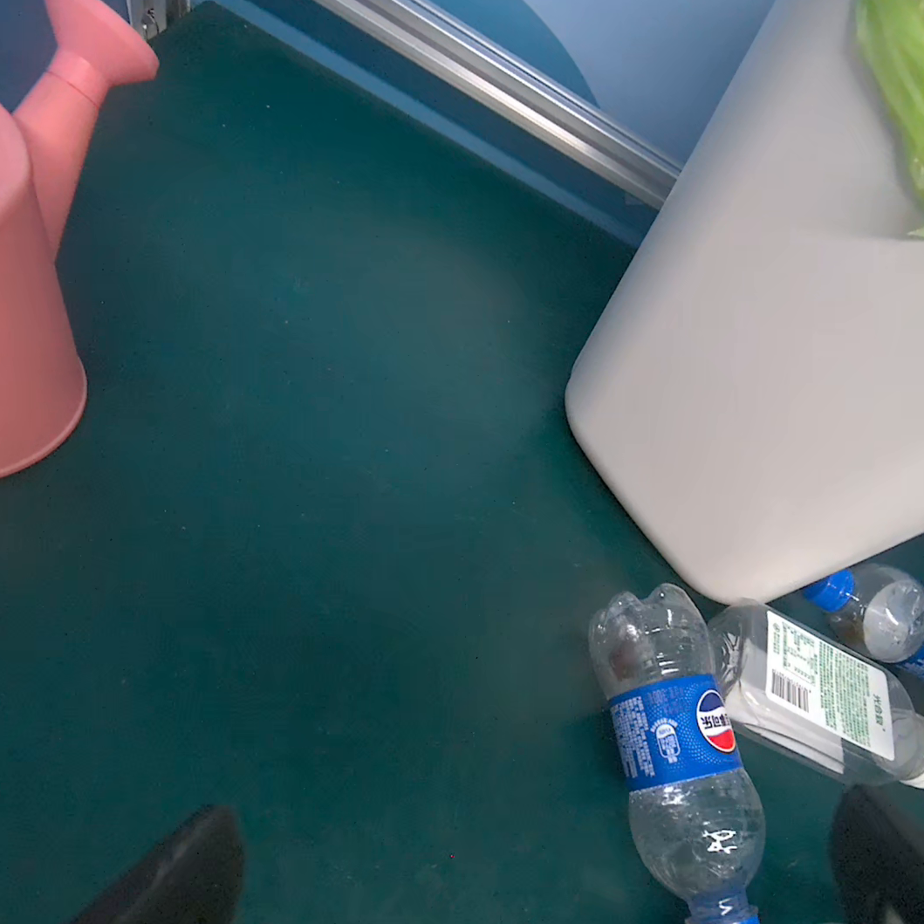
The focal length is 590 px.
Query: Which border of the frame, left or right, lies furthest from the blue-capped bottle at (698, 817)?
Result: left
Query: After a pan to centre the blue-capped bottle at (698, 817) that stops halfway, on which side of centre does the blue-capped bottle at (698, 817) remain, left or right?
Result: right
